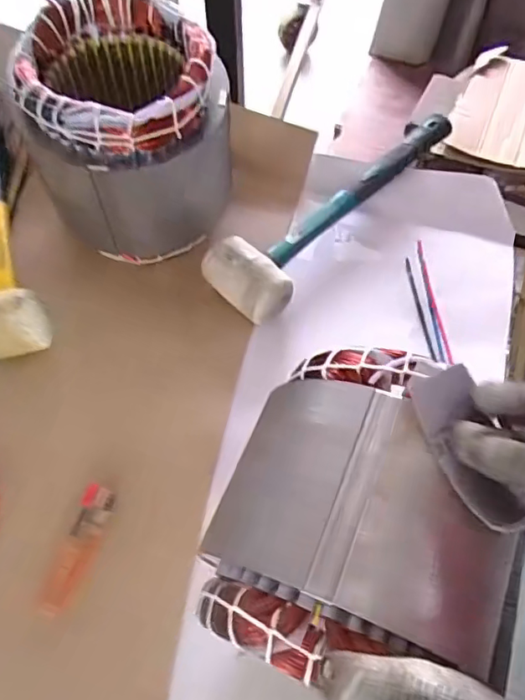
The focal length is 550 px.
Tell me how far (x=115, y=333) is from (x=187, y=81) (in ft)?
0.664

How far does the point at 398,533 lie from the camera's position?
0.791 feet

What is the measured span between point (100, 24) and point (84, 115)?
119mm

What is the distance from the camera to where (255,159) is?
1.710 ft

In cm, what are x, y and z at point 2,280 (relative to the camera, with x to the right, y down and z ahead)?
(-20.6, -5.6, 44.1)

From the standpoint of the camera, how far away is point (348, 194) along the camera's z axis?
19.22 inches

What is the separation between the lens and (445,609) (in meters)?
0.235

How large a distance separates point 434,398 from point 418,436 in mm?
20

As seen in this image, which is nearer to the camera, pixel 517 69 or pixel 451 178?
pixel 451 178

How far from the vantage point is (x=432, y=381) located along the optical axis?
0.848 feet

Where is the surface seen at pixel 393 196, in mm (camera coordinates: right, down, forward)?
(124, -146, 518)

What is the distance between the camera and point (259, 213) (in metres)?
0.516

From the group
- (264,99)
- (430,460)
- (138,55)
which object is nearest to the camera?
(430,460)

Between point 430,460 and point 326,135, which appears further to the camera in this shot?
point 326,135

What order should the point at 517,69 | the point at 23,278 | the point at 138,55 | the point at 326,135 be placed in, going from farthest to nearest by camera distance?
the point at 326,135 > the point at 517,69 > the point at 23,278 > the point at 138,55

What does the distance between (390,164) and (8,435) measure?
399 millimetres

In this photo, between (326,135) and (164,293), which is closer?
(164,293)

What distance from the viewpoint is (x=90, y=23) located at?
41.3 cm

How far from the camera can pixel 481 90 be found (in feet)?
2.800

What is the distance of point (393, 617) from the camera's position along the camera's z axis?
22.6 centimetres

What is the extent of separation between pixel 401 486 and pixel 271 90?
1.905 meters

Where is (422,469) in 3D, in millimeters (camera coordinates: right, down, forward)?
(73, 55, 249)
